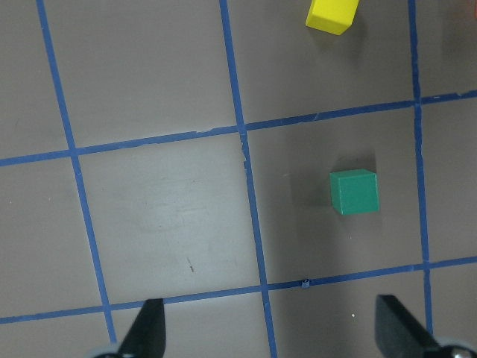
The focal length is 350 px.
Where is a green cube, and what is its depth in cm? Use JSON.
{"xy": [355, 195], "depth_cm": 43.9}
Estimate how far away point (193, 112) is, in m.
0.47
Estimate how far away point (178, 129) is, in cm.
47.8
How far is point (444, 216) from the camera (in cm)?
49.5
